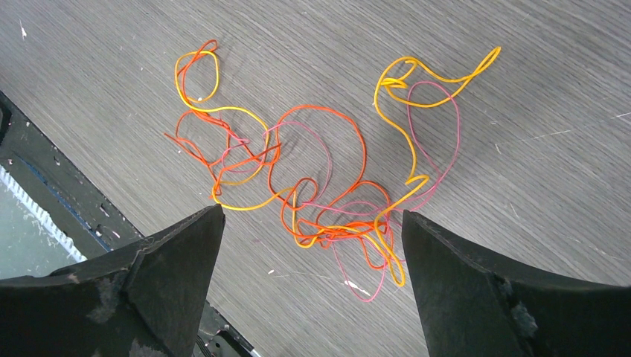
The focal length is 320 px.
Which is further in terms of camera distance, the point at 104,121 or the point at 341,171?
the point at 104,121

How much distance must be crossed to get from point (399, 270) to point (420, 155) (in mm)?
100

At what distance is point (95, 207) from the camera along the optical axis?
16.23 inches

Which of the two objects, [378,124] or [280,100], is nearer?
[378,124]

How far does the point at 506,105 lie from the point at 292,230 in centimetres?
20.4

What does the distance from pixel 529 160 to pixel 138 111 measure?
37.3 centimetres

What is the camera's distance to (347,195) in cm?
28.0

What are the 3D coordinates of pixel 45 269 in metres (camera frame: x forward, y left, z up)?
(0.483, 0.413, -0.137)

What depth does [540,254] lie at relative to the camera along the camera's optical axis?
0.766ft

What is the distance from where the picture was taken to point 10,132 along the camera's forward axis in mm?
447

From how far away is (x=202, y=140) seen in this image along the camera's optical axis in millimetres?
327

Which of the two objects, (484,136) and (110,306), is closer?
(110,306)

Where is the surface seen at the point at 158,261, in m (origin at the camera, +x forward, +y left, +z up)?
(0.091, 0.045, -0.023)

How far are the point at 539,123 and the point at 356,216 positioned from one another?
0.494 feet

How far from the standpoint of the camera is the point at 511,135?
0.225 metres

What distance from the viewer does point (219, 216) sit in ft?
0.493

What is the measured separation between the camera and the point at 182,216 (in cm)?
35.9

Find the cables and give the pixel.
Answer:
[312,187]
